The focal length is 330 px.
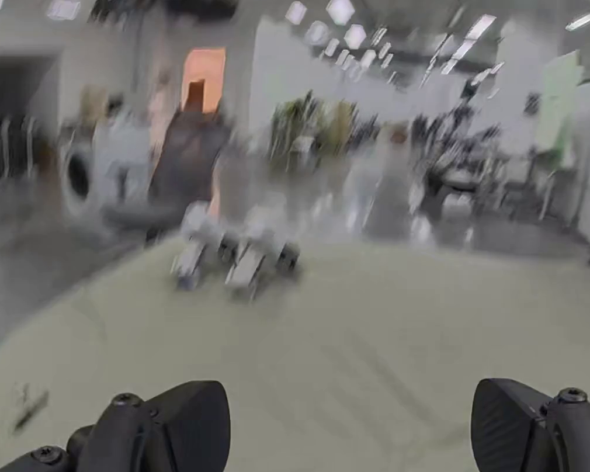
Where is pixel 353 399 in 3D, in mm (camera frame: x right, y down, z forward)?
(89, 274, 506)

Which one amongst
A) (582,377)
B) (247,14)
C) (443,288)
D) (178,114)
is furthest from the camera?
(247,14)

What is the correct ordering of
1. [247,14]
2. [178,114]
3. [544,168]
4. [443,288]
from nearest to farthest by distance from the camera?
[443,288] < [178,114] < [544,168] < [247,14]

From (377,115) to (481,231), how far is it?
4820mm

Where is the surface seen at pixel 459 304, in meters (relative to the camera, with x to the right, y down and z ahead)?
(0.418, 0.180, 0.768)

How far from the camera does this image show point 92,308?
755mm

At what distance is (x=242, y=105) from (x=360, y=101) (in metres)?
2.618

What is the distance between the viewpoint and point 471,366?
55.1cm

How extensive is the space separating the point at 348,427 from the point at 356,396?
0.232 ft

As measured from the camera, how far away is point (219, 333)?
687 mm

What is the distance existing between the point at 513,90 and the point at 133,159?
583.2cm

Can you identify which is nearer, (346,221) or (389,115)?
(346,221)

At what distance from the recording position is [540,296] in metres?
0.768

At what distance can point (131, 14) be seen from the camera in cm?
579.2

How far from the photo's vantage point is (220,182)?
183.75 inches

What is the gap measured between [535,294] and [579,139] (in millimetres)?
3456

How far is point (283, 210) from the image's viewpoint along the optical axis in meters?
3.380

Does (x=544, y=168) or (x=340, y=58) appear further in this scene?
(x=340, y=58)

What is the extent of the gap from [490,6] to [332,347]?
800.1 centimetres

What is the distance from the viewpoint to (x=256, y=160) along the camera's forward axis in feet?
21.776

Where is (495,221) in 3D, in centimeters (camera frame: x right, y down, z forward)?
(216.1, -16.3, 313.8)

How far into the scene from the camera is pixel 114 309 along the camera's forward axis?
755 mm
